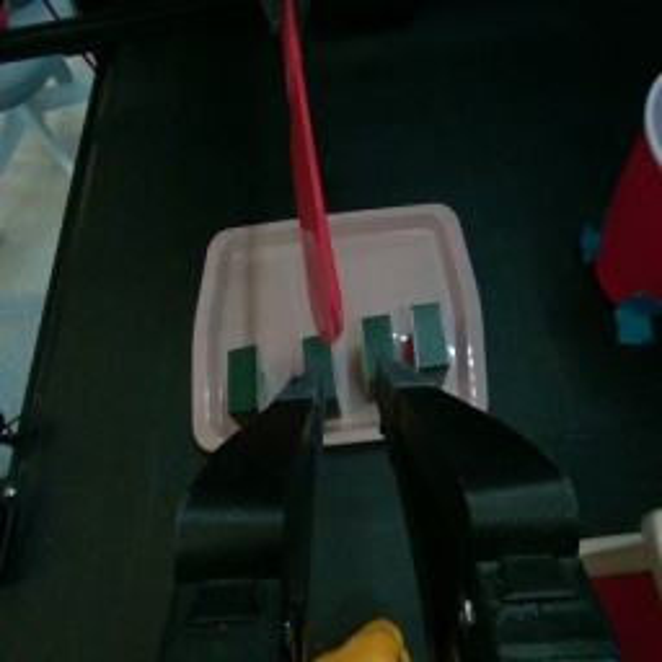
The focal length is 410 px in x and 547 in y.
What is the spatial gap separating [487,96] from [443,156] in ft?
0.248

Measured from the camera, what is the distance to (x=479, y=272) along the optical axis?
0.324 meters

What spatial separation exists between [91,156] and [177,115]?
9.2 centimetres

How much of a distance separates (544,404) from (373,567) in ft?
0.474

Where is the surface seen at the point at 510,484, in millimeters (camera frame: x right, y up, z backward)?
(33, -21, -74)

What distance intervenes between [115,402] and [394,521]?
8.61 inches

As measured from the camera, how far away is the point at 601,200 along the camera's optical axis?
34.0 cm

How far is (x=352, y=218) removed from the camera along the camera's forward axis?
0.340 m

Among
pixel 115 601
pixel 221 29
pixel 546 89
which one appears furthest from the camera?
pixel 221 29

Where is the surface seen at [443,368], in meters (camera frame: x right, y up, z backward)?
(0.071, -0.019, -0.262)

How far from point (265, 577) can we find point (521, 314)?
0.940 ft

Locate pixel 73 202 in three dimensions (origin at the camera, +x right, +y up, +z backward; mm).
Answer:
(-251, 91, -388)

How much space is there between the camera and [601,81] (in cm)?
38.9

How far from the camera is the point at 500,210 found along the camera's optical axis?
34.4 cm

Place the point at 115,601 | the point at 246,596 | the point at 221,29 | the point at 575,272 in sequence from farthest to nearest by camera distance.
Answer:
the point at 221,29
the point at 575,272
the point at 115,601
the point at 246,596

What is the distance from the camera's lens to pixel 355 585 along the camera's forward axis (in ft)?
0.819

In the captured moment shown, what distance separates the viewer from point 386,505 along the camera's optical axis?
0.871 ft

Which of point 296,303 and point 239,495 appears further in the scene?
point 296,303

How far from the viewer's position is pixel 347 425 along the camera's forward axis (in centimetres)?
28.5

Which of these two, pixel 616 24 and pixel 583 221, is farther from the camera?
pixel 616 24

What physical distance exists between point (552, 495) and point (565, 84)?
0.422m

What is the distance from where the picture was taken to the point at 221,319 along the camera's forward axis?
325 millimetres

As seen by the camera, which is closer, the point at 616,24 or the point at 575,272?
the point at 575,272
